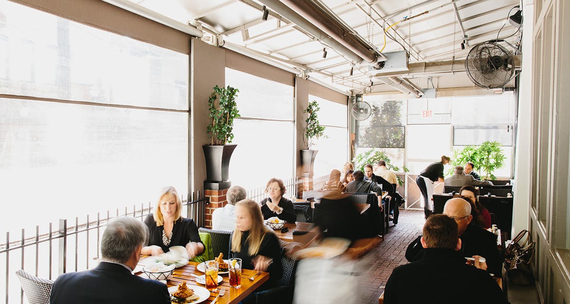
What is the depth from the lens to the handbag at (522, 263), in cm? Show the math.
Edges: (531, 242), (530, 285)
Actual size across the view ~ 33.4 cm
Size in pixels = sqrt((531 - 530)**2 + (285 - 242)**2) = 43 px
Focal length ~ 400 px
Depth = focal length * actual size / size in pixels = 400 * 33.4 / 43 = 310.7 cm
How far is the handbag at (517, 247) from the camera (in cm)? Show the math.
Edges: (522, 230), (522, 263)
Actual size across the view ~ 27.8 cm
Size in pixels = 263 - 230 = 33 px
Depth = focal length * actual size / size in pixels = 400 * 27.8 / 33 = 337.0 cm
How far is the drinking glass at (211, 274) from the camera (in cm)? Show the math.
Edges: (212, 260), (210, 291)
Actual size across the view ~ 20.6 cm
Size in pixels = sqrt((212 - 210)**2 + (291 - 260)**2) = 31 px
Depth = focal length * actual size / size in pixels = 400 * 20.6 / 31 = 265.8 cm
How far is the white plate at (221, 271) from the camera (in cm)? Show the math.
Edges: (196, 267), (228, 267)
Actual size across the view ~ 23.8 cm
Size in pixels = 228 - 196 = 32 px
Depth = focal length * actual size / size in pixels = 400 * 23.8 / 32 = 297.5 cm
